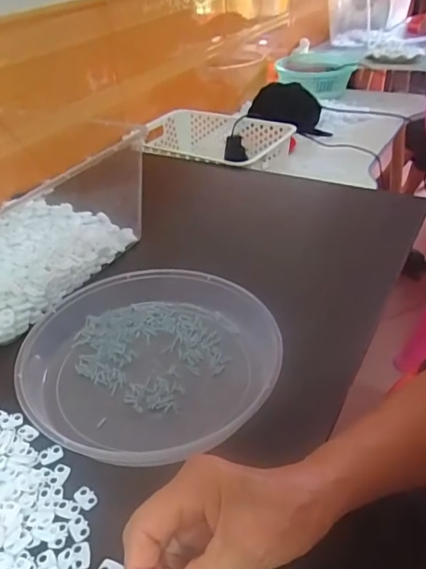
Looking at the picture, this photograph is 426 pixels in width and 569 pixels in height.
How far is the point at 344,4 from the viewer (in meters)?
1.96

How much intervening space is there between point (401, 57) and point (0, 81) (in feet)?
4.16

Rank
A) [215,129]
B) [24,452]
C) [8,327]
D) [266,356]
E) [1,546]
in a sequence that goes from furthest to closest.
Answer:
[215,129]
[8,327]
[266,356]
[24,452]
[1,546]

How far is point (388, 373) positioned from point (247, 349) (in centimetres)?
111.3

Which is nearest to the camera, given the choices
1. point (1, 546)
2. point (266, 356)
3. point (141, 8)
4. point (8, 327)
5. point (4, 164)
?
point (1, 546)

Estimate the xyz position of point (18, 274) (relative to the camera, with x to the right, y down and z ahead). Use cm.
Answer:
(-22.2, -1.1, 53.3)

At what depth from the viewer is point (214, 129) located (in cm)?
109.3

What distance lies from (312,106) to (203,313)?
3.366ft

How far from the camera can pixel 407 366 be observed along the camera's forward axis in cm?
138.2

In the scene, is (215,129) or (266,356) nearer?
(266,356)

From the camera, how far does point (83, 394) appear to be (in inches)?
16.76

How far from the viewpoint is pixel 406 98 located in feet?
4.67

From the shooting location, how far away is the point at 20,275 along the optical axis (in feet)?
1.74

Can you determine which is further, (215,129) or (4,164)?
(215,129)

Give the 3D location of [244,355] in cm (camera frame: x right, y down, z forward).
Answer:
(3.0, 7.0, 46.0)

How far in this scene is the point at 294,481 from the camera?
26.2cm

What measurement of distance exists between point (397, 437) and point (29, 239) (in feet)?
1.59

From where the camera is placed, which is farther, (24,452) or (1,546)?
(24,452)

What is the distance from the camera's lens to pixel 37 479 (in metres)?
0.36

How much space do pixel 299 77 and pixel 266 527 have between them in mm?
1341

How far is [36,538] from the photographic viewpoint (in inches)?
12.57

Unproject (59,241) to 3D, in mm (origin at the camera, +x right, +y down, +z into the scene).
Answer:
(-193, -53, 590)

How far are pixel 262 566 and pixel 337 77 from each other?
149.9cm
